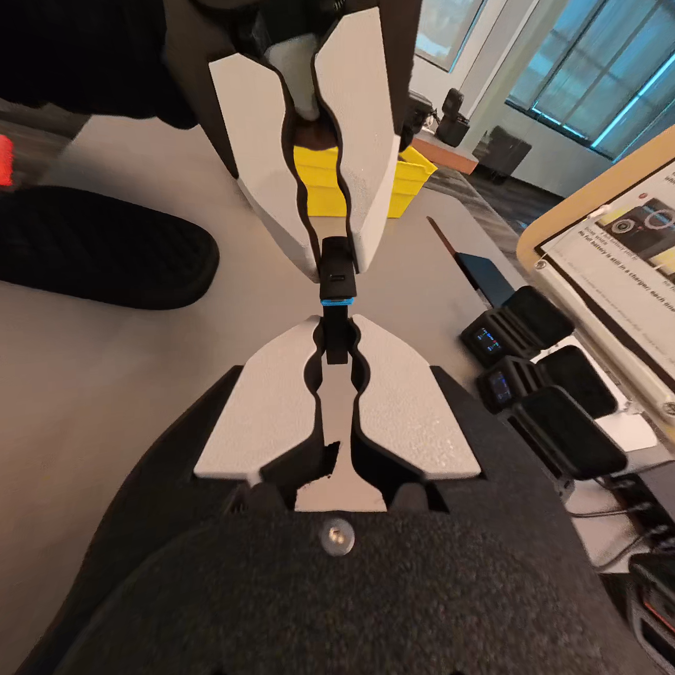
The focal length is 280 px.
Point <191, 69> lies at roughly 11 cm from the camera.
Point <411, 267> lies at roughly 46 cm from the camera.
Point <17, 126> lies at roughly 131 cm from the camera.
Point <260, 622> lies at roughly 4 cm from the camera.
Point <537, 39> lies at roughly 299 cm from the camera.
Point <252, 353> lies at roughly 26 cm from the camera.
